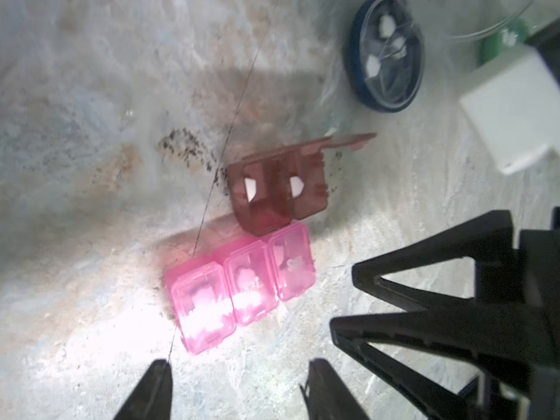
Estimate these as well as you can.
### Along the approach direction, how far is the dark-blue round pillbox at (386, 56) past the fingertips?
Around 169 mm to go.

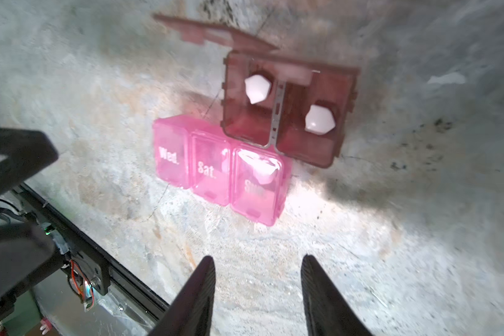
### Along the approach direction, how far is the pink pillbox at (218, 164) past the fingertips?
Around 35 mm to go.

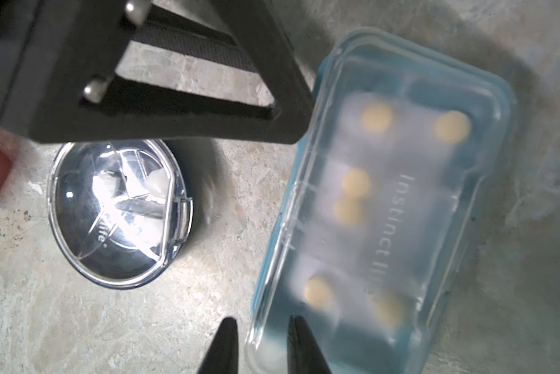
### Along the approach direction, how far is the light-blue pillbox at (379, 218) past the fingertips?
Around 39 mm to go.

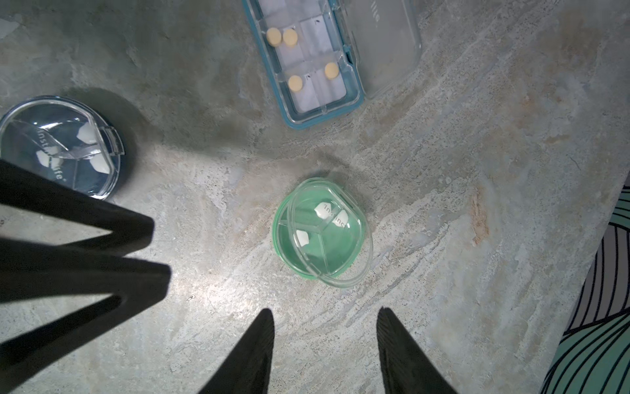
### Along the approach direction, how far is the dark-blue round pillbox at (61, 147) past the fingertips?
Around 89 mm to go.

